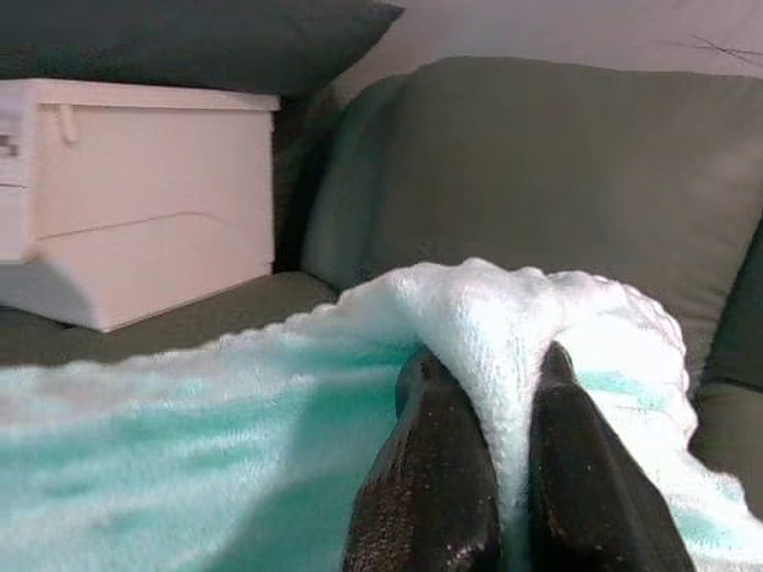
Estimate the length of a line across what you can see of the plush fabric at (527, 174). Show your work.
True span ≈ 51.3 cm
Edge pixels: (390, 135), (749, 239)
Apparent span = √((749 − 390)² + (239 − 135)²) = 374 px
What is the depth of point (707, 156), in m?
0.65
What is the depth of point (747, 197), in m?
0.65
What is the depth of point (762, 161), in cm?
64.9
